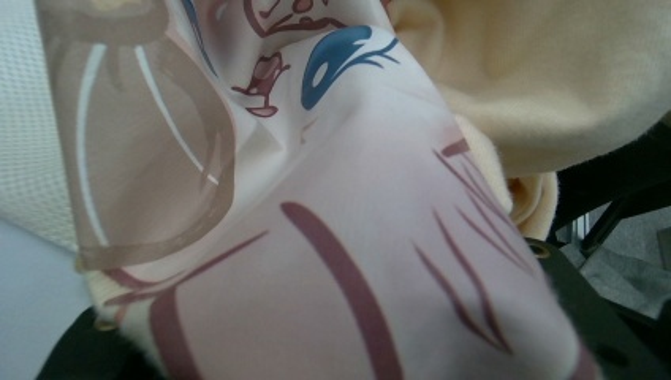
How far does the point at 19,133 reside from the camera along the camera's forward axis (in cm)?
18.0

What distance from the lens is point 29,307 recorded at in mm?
154

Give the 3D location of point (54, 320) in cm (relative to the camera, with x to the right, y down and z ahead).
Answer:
(-12.8, 6.0, 15.5)

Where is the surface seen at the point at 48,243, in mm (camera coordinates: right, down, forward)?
(-139, 26, 166)

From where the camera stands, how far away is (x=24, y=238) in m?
0.162

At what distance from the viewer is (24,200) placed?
165 mm

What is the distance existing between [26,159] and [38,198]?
2.5 centimetres

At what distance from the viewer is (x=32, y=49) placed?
0.201 metres

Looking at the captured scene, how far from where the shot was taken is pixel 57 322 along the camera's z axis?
0.155 meters

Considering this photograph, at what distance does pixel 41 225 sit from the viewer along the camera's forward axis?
163 mm

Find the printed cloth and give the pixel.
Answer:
(341, 238)

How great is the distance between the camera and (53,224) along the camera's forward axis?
164 mm
